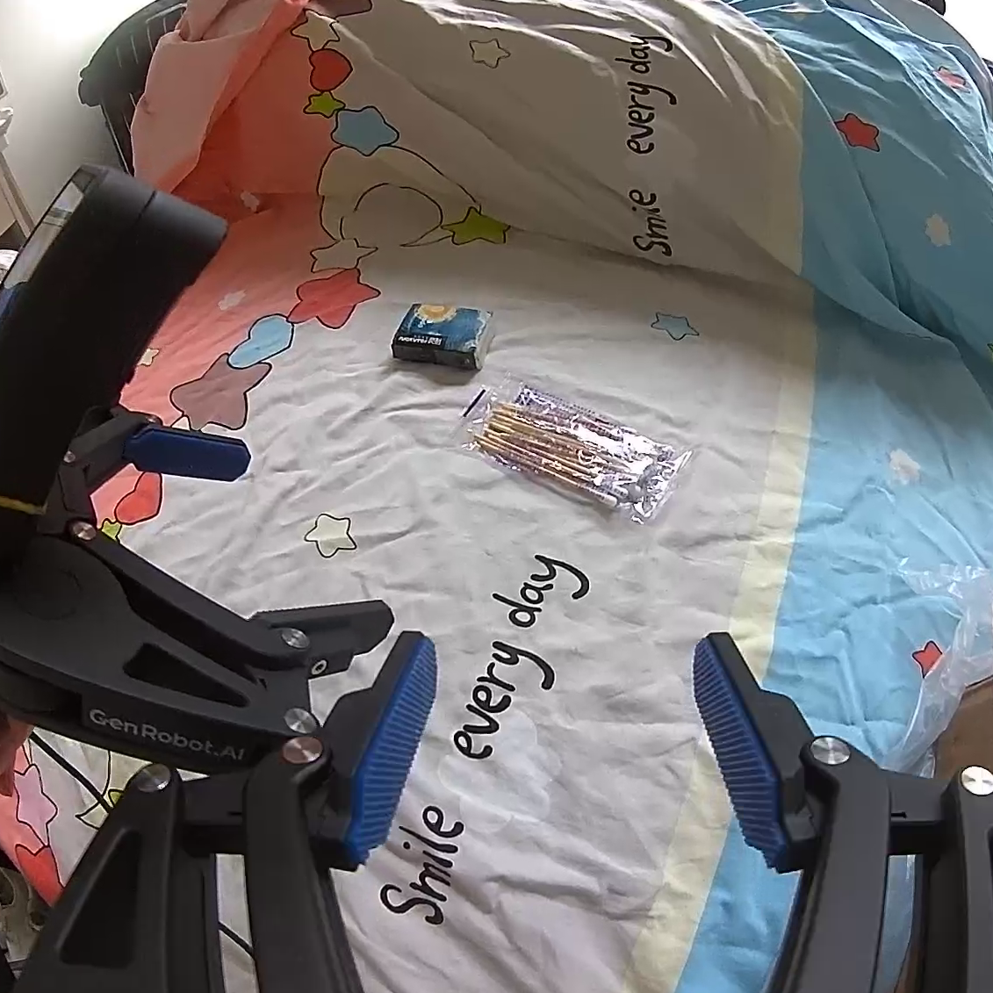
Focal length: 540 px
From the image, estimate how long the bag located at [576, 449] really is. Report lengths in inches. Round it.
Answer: 5 in
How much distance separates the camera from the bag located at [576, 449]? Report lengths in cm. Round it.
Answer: 32 cm
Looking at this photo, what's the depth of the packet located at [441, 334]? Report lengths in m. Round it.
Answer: 0.35 m
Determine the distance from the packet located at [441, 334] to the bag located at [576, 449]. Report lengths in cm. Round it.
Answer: 13 cm
